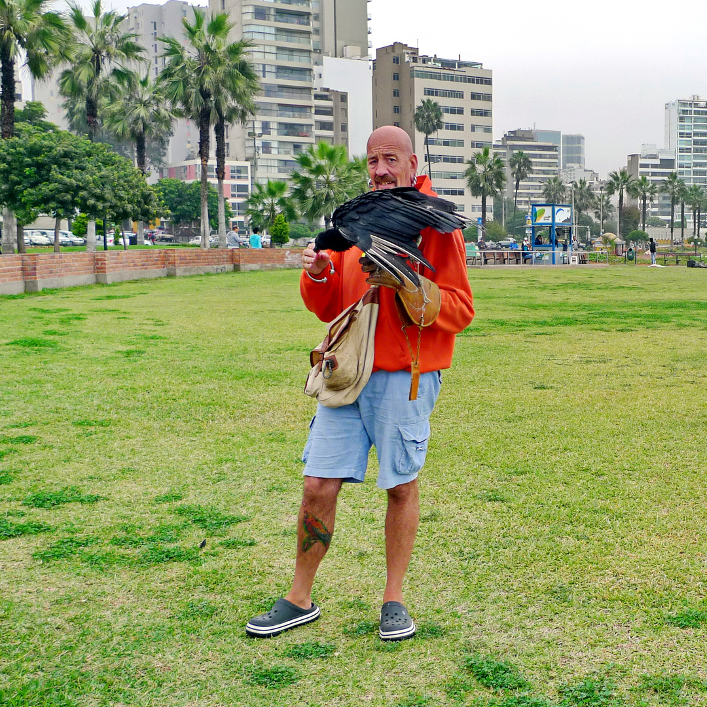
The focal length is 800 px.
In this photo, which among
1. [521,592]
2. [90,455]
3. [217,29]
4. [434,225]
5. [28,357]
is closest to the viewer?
[434,225]

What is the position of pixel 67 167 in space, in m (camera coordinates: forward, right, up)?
(29.61, -10.62, 6.90)

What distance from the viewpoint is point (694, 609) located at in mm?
3111

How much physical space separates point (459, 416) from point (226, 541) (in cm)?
310

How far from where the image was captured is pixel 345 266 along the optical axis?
3.06 metres

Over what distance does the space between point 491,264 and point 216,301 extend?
90.3 feet

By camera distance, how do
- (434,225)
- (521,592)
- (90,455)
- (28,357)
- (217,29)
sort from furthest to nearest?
(217,29) > (28,357) > (90,455) > (521,592) > (434,225)

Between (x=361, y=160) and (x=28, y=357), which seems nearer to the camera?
(x=28, y=357)

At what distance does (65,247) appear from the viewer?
189 feet

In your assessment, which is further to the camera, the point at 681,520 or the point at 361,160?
the point at 361,160

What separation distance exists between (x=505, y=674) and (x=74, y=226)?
167 ft

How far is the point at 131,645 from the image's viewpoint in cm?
289

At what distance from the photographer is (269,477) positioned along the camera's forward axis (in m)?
4.95

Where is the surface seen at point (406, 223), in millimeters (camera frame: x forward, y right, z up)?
(2697, 180, 439)

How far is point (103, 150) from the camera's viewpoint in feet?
103

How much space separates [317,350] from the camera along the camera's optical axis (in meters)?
3.01

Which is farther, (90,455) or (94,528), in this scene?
(90,455)

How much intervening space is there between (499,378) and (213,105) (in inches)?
1238

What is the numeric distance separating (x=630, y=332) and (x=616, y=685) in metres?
10.3

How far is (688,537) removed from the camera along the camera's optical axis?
388 cm

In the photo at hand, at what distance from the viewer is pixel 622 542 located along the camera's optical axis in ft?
12.6

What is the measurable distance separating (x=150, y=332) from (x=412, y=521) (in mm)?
9534

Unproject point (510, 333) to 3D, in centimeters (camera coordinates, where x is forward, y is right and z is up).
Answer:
(1219, 240, 30)
